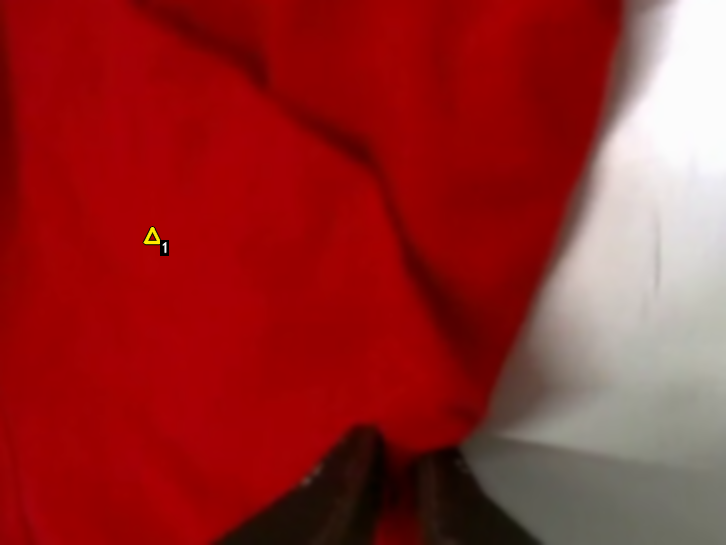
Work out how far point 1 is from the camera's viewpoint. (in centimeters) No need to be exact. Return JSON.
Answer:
{"value_cm": 18}
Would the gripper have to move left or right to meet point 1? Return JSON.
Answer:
{"value": "left"}
